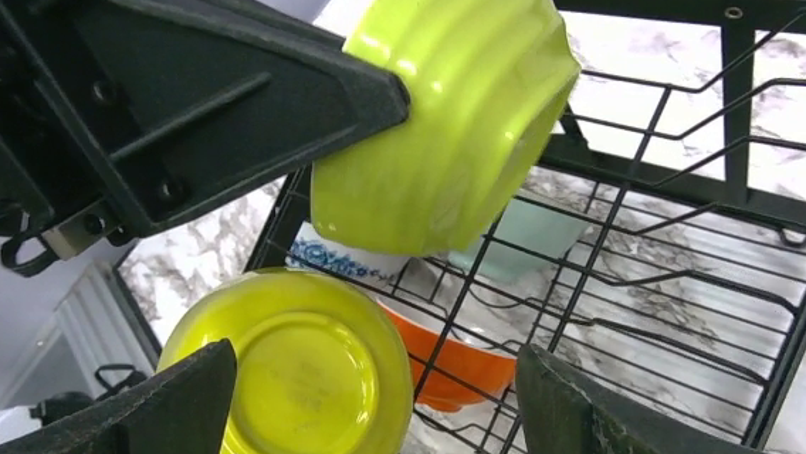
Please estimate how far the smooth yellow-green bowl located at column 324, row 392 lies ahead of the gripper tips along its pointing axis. That'd be 22 millimetres.
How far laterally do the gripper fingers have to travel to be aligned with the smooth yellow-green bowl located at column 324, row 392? From here, 20 millimetres to the left.
